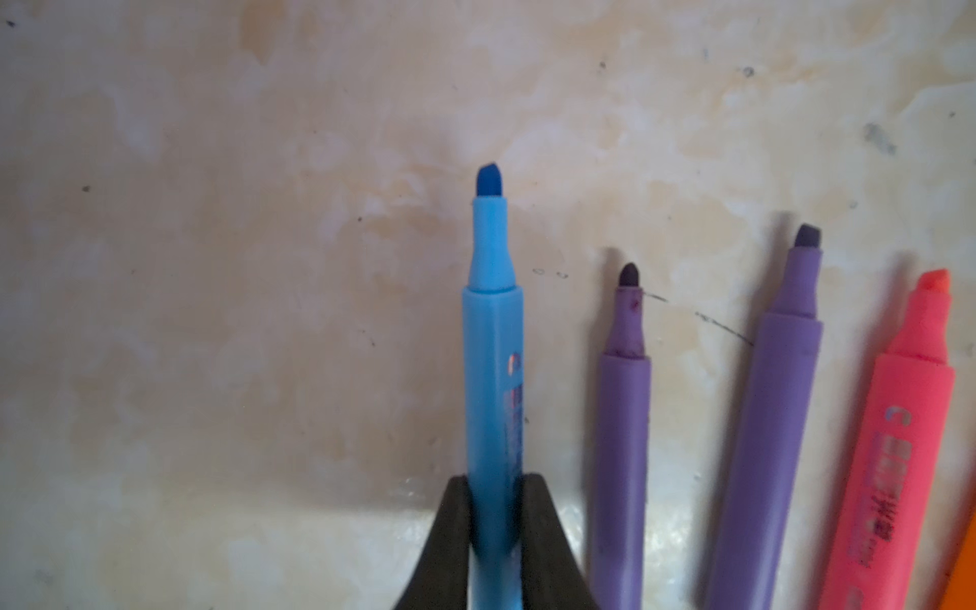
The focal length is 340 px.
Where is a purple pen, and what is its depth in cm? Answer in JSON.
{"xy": [621, 423], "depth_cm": 9.9}
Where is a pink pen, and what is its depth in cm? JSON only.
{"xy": [898, 448], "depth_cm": 9.8}
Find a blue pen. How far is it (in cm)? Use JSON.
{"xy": [491, 339], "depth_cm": 7.6}
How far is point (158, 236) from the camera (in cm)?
11.4
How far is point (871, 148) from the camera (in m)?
0.108
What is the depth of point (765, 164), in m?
0.109
